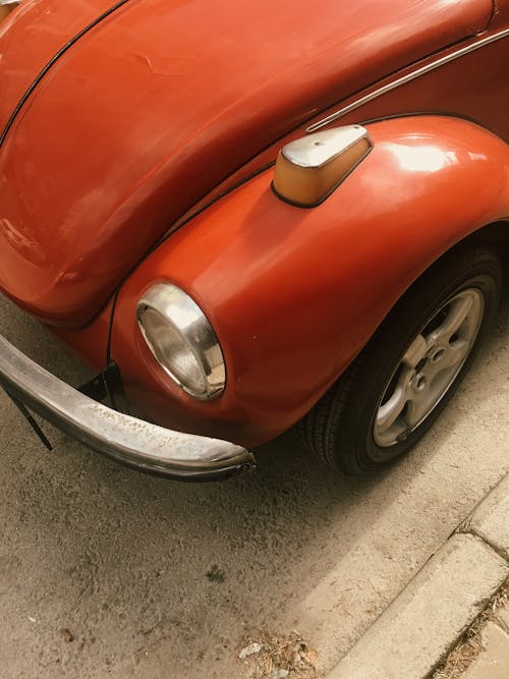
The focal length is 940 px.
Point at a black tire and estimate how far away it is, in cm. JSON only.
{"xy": [384, 360], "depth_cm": 169.5}
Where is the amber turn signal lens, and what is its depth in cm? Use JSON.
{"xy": [319, 164], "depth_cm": 151.2}
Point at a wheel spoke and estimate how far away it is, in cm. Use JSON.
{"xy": [393, 405], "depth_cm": 188.1}
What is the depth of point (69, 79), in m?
1.78
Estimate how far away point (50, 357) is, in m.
2.28
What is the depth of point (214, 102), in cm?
165.7
